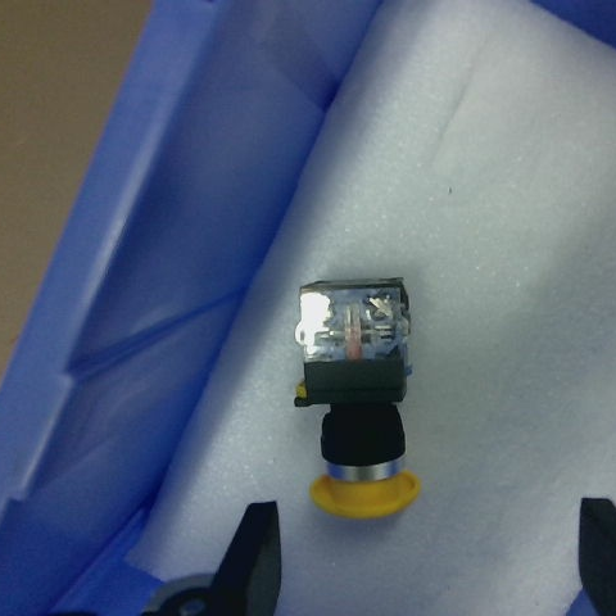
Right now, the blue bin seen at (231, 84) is 11.9 centimetres from the gripper tips.
